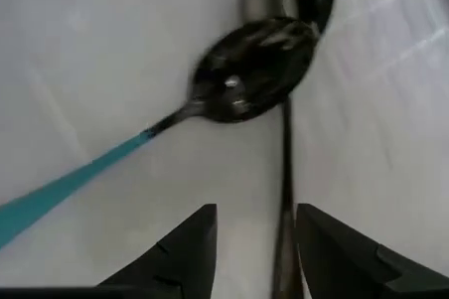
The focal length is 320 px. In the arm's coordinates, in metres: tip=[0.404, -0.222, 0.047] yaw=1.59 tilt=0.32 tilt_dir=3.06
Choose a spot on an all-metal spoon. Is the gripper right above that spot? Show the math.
All-metal spoon: at (287, 218)
Where the gripper would land: (254, 202)
Gap right in the image ≈ 0.016 m
Gap up in the image ≈ -0.007 m
Image right, in the arm's axes = (cos(yaw), sin(yaw)) = (cos(1.59), sin(1.59)) = (-0.019, 1.000)
Image up, in the arm's axes = (-sin(yaw), cos(yaw)) = (-1.000, -0.019)
Move = gap right × image right + gap up × image up = 0.016 × (-0.019, 1.000) + (-0.007) × (-1.000, -0.019) = (0.007, 0.016) m
Target = tip + move = (0.404, -0.222) + (0.007, 0.016) = (0.411, -0.206) m
Distance to move = √(0.007² + 0.016²) = 0.017 m
Lined up (within 0.02 m)? 0.017 < 0.02, so yes
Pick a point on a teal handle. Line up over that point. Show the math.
Teal handle: at (65, 185)
Where the gripper would land: (254, 202)
Gap right in the image ≈ -0.087 m
Gap up in the image ≈ 0.009 m
Image right, in the arm's axes = (cos(yaw), sin(yaw)) = (cos(1.59), sin(1.59)) = (-0.019, 1.000)
Image up, in the arm's axes = (-sin(yaw), cos(yaw)) = (-1.000, -0.019)
Move = gap right × image right + gap up × image up = -0.087 × (-0.019, 1.000) + 0.009 × (-1.000, -0.019) = (-0.007, -0.087) m
Target = tip + move = (0.404, -0.222) + (-0.007, -0.087) = (0.397, -0.309) m
Distance to move = √((-0.007)² + (-0.087)²) = 0.087 m
Already lined up (within 0.02 m)? 0.087 ≥ 0.02, so no
